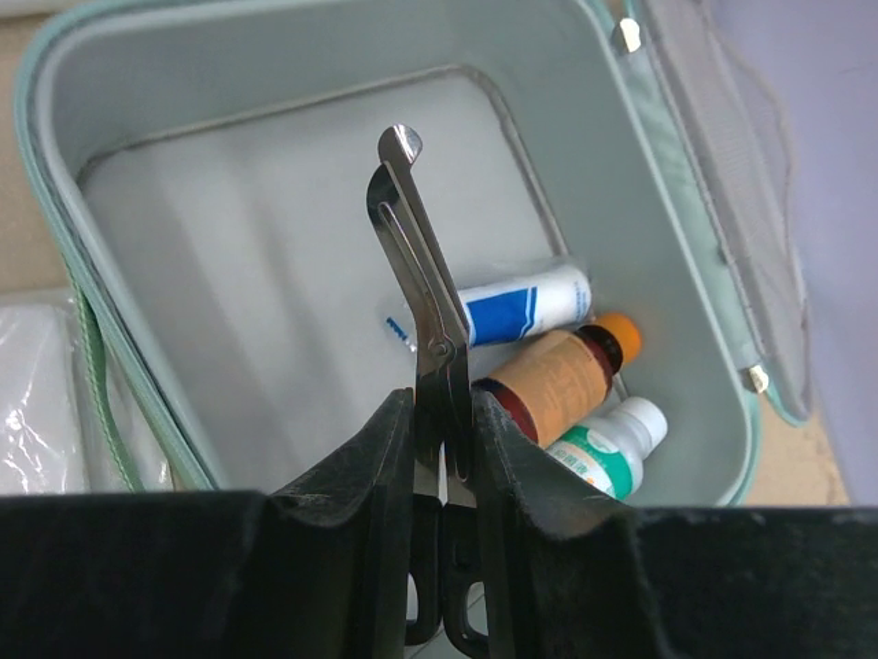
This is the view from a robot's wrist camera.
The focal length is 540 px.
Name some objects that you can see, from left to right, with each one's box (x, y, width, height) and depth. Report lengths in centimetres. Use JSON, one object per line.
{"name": "white plastic-wrapped package", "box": [0, 302, 88, 194], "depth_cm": 18.4}
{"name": "grey fabric storage case", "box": [16, 0, 743, 505], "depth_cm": 21.9}
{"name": "blue and white tube", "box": [385, 264, 206, 87], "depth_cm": 24.9}
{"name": "brown glass bottle", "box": [475, 313, 166, 135], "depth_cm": 24.5}
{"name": "white pill bottle", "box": [547, 397, 121, 103], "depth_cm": 25.5}

